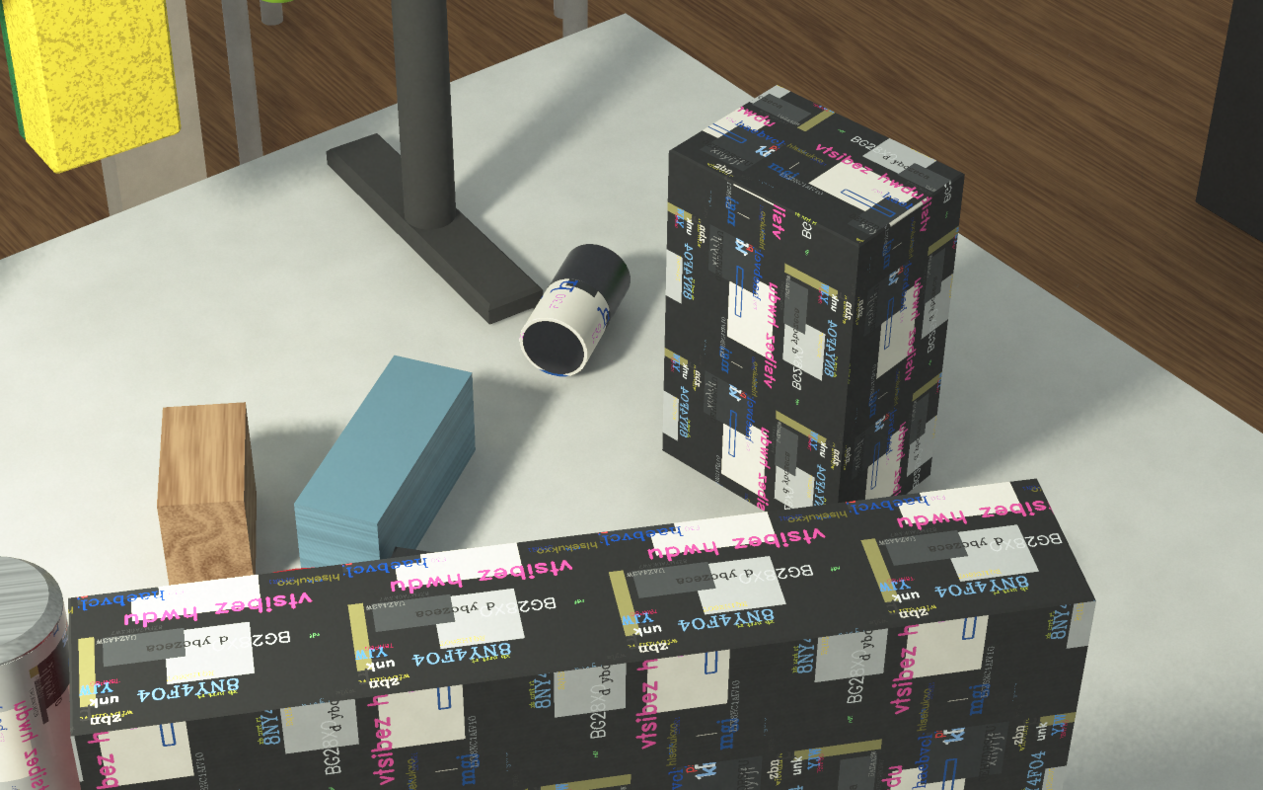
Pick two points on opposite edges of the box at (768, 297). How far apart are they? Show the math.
Physical size ≈ 11.7 cm
Edges: (666, 286), (948, 318)
Size in the image = √((948 − 666)² + (318 − 286)²) = 284 px
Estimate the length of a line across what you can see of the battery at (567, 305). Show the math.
Physical size ≈ 3.2 cm
Edges: (545, 292), (605, 328)
Size in the image = √((605 − 545)² + (328 − 292)²) = 70 px
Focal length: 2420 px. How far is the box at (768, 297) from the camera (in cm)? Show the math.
Distance = focal length × physical size ÷ size in the image = 2420 × 11.7 ÷ 284 = 99.7 cm
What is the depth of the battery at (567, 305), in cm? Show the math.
Distance = focal length × physical size ÷ size in the image = 2420 × 3.2 ÷ 70 = 110.6 cm
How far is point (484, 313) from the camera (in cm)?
113.4
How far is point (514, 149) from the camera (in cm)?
125.3
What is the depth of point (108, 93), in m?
1.040
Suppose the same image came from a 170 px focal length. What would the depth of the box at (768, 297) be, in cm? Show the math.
Distance = focal length × physical size ÷ size in the image = 170 × 11.7 ÷ 284 = 7.0 cm
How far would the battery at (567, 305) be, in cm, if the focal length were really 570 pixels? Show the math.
Distance = focal length × physical size ÷ size in the image = 570 × 3.2 ÷ 70 = 26.1 cm
